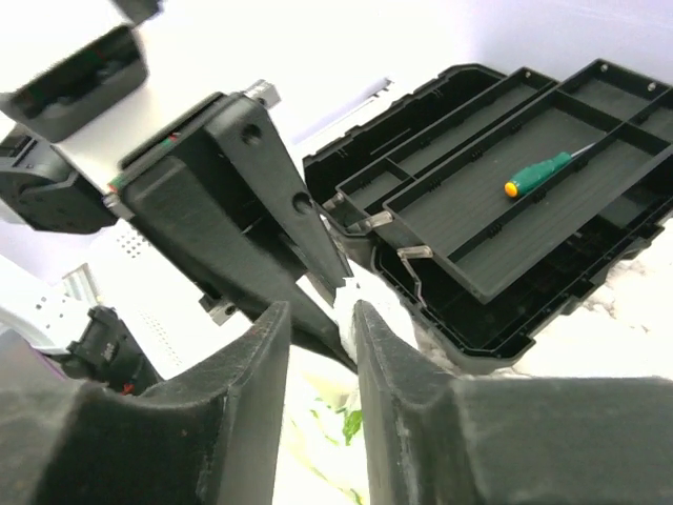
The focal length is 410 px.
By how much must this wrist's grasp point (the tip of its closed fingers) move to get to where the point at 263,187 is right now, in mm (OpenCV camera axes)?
(-22, -45, 7)

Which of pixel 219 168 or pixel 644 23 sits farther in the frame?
pixel 644 23

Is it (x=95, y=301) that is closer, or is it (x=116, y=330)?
(x=116, y=330)

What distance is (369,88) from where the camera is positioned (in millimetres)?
991

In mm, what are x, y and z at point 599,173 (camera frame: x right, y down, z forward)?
(295, -92, 462)

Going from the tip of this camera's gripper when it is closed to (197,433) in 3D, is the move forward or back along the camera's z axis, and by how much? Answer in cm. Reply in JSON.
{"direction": "back", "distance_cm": 9.9}

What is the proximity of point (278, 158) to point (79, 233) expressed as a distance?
177mm

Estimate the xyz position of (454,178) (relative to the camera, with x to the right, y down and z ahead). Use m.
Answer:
(0.139, -0.092, 0.496)

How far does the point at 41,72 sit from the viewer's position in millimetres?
108

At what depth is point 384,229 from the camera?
50.0 cm

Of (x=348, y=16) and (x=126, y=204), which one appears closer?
(x=126, y=204)

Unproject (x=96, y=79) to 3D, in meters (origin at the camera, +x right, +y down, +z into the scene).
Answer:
(-0.076, -0.055, 0.127)

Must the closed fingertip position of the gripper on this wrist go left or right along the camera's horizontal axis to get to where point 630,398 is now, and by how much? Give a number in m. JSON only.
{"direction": "right", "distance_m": 0.029}

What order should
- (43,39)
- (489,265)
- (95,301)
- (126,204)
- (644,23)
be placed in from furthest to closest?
(95,301), (644,23), (489,265), (126,204), (43,39)

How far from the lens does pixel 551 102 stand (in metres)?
0.528

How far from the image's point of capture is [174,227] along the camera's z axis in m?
0.146

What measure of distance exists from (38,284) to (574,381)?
1.876 ft

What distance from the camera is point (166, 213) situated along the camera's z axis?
144 mm

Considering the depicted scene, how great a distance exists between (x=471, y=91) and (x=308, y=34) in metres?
0.340

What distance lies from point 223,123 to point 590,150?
1.522ft

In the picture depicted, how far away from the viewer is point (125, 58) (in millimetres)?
130

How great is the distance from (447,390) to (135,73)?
5.84 inches

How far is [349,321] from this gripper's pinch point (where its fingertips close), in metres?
0.015

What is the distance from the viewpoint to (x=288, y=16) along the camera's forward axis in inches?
30.48

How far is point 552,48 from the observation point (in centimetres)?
62.6

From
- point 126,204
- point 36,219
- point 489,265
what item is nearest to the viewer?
point 126,204

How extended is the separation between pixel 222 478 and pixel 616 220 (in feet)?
2.126
